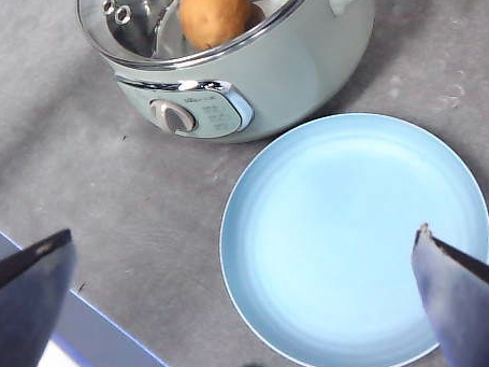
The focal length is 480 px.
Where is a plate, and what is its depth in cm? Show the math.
Position in the image: (357, 237)
Edge pixels: (279, 353), (423, 129)
Apparent span = √((423 − 279)² + (353 − 129)²) = 266 px
Actual span ≈ 19.9 cm
Distance = focal length × actual span ÷ apparent span = 480 × 19.9 ÷ 266 = 35.9 cm
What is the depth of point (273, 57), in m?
0.35
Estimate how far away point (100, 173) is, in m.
0.51
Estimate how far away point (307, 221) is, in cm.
39.8
